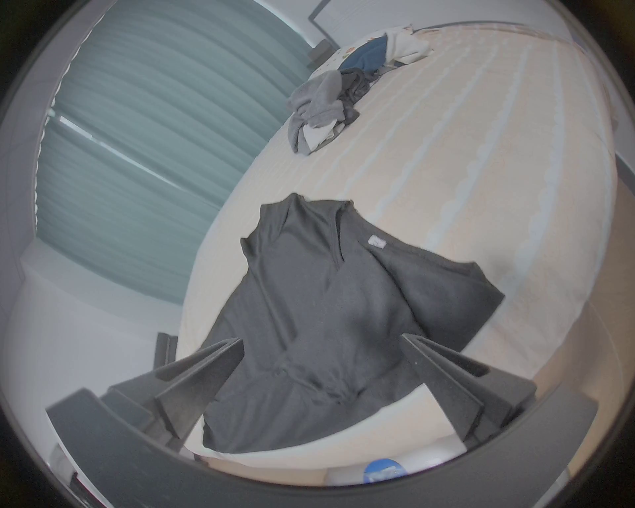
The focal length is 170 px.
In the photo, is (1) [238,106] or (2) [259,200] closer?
(2) [259,200]

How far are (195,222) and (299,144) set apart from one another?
1.689 metres

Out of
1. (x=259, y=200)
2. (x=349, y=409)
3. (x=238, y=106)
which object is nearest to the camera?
(x=349, y=409)

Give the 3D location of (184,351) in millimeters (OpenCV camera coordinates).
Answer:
(-620, 452, 610)

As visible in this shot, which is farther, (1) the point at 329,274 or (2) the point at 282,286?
(2) the point at 282,286

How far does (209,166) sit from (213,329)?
1532mm

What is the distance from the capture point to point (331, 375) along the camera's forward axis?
141 mm

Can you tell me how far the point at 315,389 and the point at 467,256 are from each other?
7.36 inches

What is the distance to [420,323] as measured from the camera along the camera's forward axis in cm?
11.5

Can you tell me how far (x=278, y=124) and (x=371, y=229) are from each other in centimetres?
164.4

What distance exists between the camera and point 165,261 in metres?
1.673

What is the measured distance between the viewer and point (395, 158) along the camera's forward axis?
0.672ft

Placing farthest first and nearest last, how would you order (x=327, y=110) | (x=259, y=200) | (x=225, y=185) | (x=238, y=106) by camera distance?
(x=225, y=185) → (x=238, y=106) → (x=259, y=200) → (x=327, y=110)

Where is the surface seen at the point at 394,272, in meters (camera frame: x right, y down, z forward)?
(0.070, 0.016, 0.146)

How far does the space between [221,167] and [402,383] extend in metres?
1.808

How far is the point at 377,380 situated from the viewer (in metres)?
0.117

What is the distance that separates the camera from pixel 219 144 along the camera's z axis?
1.236m

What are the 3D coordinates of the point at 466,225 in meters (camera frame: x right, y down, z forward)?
(0.130, -0.025, 0.119)

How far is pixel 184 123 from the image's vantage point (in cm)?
100.4

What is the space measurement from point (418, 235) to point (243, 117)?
5.614ft

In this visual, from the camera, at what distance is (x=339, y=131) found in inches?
13.56

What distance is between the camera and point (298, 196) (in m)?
0.307

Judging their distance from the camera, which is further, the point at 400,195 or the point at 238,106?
the point at 238,106
